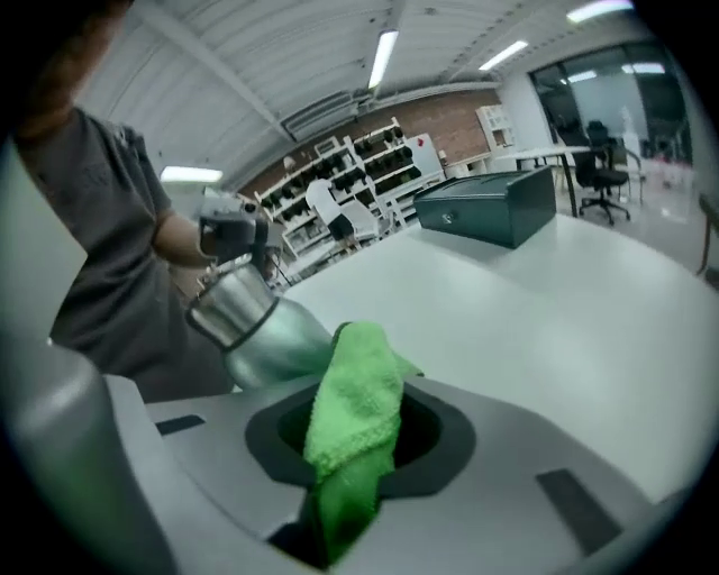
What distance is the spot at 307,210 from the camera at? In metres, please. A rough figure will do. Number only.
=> 3.1
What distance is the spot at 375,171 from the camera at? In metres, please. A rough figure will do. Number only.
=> 2.8
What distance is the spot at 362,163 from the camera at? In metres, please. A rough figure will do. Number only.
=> 2.7
